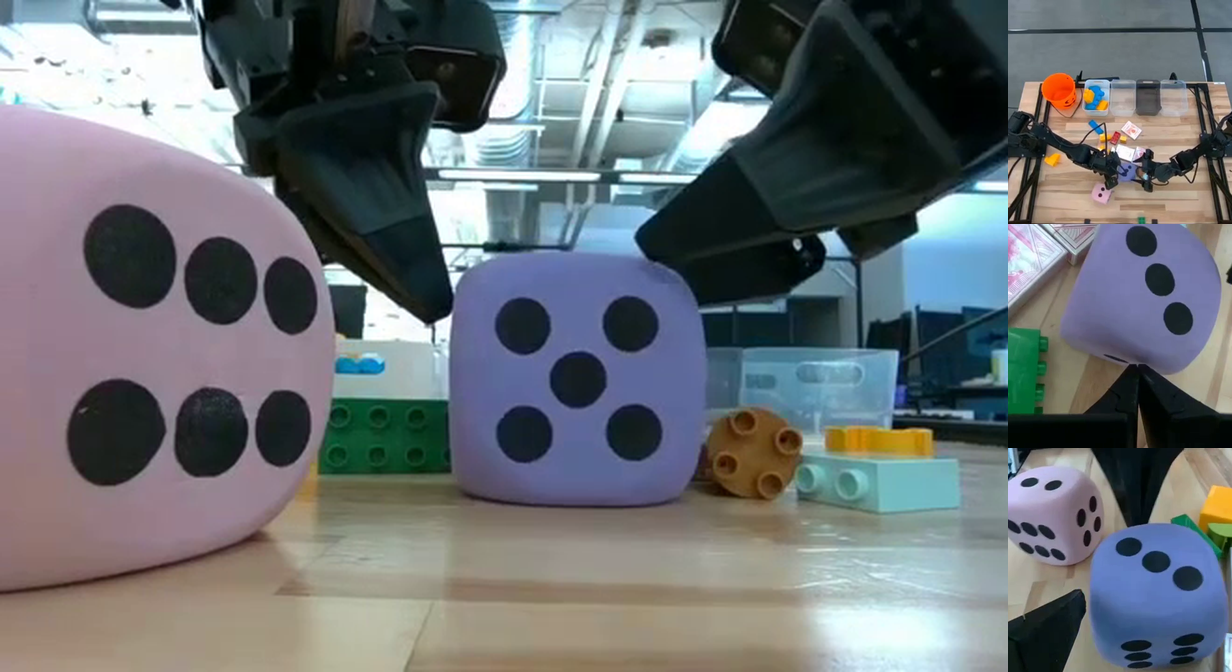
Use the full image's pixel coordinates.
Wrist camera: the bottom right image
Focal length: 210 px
(1) Looking at this photo, what's the depth of the die at (1156, 598)?
Solution: The camera is 11cm from the die at (1156, 598).
(2) Tell me if the die at (1156, 598) is wider than 4cm. Write 1 for yes and 0 for no.
Solution: 1
